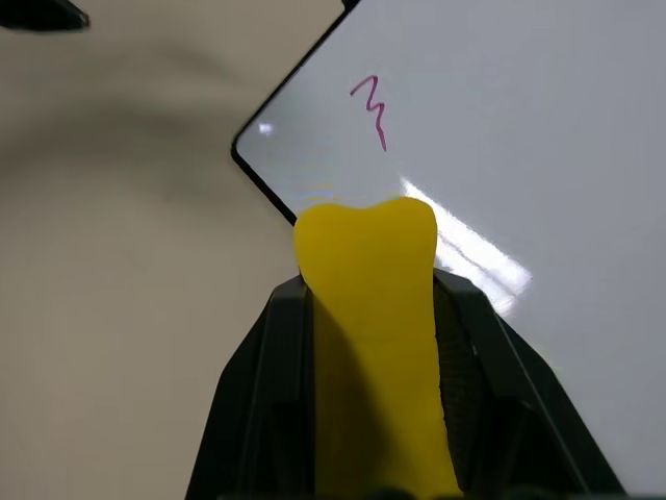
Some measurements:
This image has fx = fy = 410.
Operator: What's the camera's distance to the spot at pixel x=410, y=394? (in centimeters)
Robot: About 8.2cm from the camera.
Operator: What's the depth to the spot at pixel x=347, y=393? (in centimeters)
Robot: The camera is 8.3cm from the spot at pixel x=347, y=393.
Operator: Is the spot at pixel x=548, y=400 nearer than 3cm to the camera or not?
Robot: Nope.
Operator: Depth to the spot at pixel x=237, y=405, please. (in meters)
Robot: Approximately 0.062m.
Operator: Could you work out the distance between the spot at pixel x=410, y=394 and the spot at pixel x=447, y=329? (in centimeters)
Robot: It's about 1.5cm.
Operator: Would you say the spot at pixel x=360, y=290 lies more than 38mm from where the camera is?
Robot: Yep.
